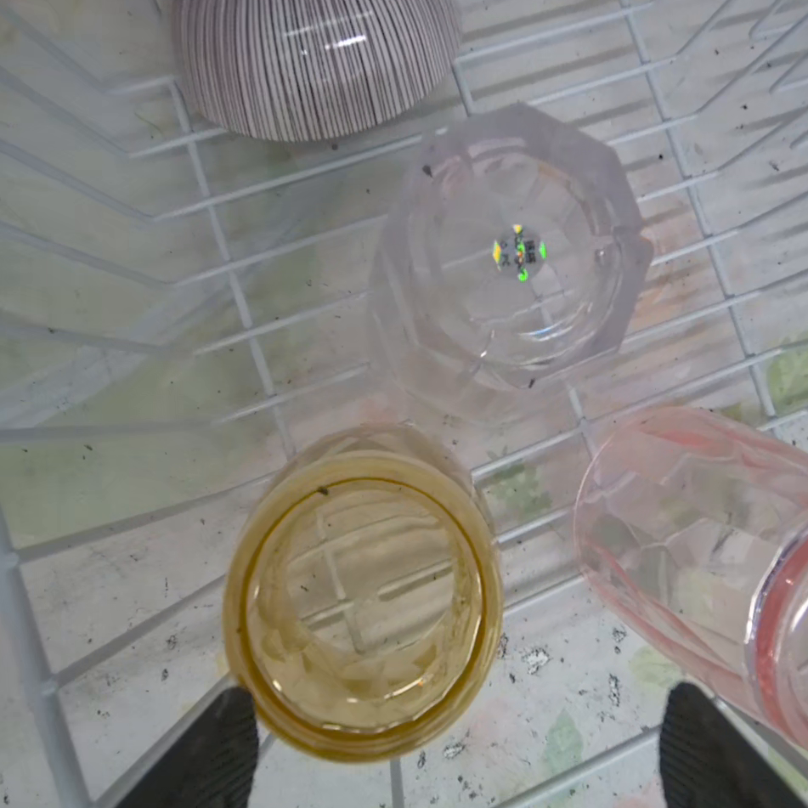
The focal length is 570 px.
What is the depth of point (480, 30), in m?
0.266
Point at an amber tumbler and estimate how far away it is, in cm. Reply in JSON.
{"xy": [364, 595], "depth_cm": 23.6}
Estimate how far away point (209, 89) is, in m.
0.197
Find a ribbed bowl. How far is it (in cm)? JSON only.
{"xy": [315, 38], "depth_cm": 18.2}
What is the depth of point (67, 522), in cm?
22.5
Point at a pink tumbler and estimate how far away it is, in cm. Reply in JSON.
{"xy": [770, 578], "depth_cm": 13.9}
